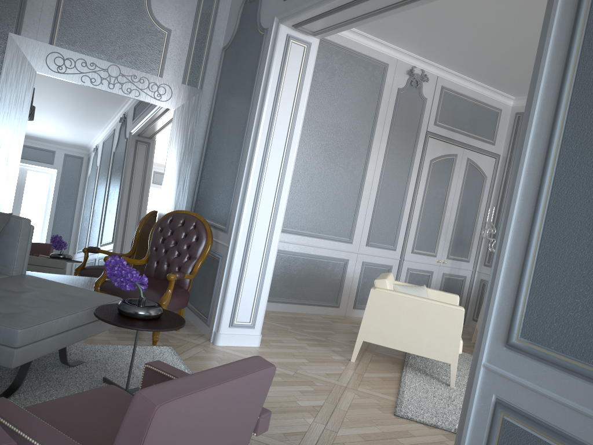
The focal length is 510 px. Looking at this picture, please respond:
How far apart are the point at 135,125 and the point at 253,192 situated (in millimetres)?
1176

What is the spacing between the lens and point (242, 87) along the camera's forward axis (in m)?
3.75

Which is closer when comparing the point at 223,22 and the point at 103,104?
the point at 103,104

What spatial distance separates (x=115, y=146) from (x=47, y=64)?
71cm

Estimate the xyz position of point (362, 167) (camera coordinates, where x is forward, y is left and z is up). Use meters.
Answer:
(5.14, -0.66, 0.46)

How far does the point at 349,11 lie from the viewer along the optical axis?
2964mm

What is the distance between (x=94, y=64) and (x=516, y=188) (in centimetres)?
319

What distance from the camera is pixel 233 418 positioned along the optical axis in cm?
126

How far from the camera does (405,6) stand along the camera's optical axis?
2.74 meters

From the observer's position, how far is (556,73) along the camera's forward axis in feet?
5.21

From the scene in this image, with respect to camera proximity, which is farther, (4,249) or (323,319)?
(323,319)

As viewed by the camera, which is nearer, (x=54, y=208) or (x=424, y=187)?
(x=54, y=208)

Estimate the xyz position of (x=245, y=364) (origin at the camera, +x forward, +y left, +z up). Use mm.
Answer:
(1300, 128, -383)

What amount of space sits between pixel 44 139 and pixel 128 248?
973 mm

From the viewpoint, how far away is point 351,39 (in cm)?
489

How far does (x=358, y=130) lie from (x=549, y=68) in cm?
348

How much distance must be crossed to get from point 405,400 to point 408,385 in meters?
0.30

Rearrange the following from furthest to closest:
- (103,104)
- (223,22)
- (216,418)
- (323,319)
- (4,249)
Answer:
1. (323,319)
2. (223,22)
3. (103,104)
4. (4,249)
5. (216,418)

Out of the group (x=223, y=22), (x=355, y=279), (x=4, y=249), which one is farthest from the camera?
(x=355, y=279)

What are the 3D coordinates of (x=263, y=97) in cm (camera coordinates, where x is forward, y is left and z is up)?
(343, 22, 77)

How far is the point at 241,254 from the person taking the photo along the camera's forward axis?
3469mm

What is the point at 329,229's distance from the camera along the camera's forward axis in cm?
503

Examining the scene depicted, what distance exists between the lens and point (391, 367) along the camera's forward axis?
376cm
